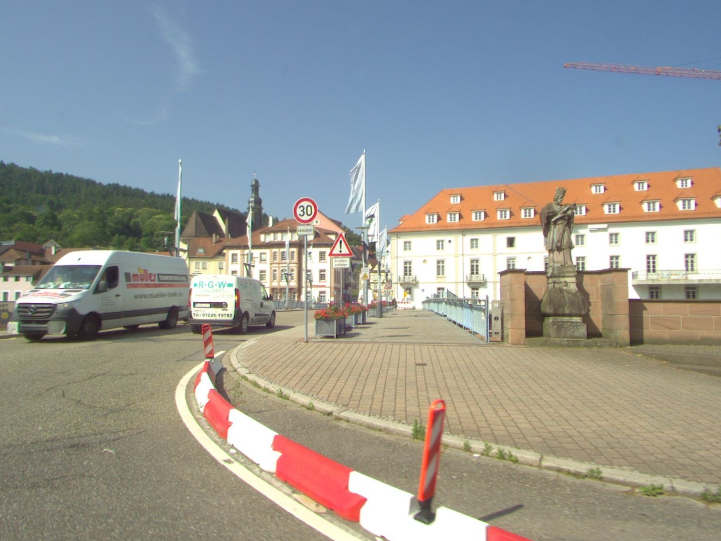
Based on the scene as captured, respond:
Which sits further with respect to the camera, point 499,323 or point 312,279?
point 312,279

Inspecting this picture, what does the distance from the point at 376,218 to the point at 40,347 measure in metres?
29.0

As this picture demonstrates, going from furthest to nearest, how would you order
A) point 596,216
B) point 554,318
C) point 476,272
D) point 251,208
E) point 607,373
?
point 476,272, point 596,216, point 251,208, point 554,318, point 607,373

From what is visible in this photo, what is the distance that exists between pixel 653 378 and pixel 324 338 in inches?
265

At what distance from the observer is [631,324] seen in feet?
34.0

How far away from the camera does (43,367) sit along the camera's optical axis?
7.67m

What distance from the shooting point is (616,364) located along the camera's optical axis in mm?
8563

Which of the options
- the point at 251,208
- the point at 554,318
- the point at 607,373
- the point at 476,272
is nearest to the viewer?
the point at 607,373

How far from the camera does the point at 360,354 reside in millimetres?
8892

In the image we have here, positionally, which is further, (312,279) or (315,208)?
(312,279)

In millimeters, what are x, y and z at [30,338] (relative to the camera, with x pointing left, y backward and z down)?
(9179, -12107, 1817)

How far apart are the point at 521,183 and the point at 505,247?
12345mm

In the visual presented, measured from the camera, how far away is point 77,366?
786cm

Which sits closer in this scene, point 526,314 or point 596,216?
point 526,314

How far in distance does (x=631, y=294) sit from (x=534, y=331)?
2.10m

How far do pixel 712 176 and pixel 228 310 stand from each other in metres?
68.5

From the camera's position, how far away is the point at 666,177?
2475 inches

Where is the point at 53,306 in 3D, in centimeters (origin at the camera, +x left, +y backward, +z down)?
(812, -1154, 90)

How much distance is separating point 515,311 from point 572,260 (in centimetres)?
172

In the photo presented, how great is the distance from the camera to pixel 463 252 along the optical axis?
63.1 m

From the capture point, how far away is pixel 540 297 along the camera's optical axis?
36.6ft

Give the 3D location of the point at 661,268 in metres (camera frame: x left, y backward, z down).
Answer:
(-35.32, -56.94, -0.24)

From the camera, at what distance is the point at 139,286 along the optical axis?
1432 cm
